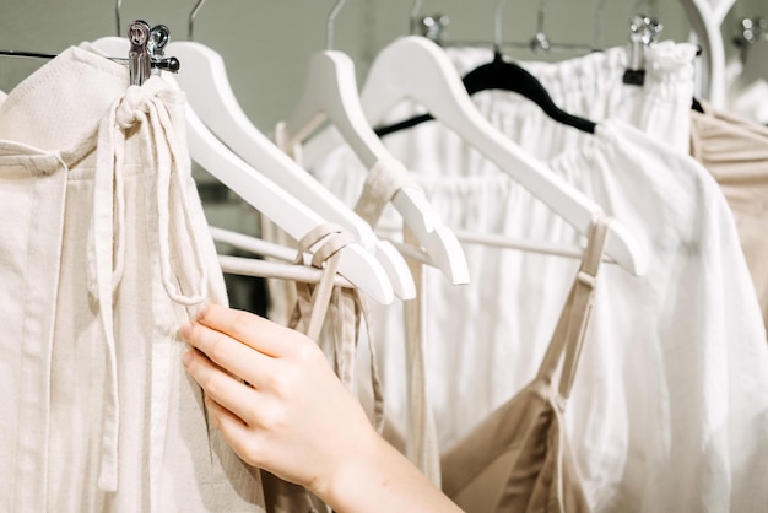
wondering how long the hanger clip at pixel column 639, row 46 is
(in m) Just the number. 0.07
What is the depth value of the hanger clip at pixel column 639, row 46, in m? Just the number. 1.39
Which object lies further away from the lens, the fabric drawstring tie at pixel column 111, row 232 or the black hanger at pixel column 506, row 82? black hanger
Give me the range from the camera to the white wooden hanger at pixel column 461, row 117. (in m) Just the number. 1.30
Determine the distance from the white wooden hanger at pixel column 461, row 117 to the fabric drawstring tie at pixel column 111, row 232. (in m) Just the number. 0.43
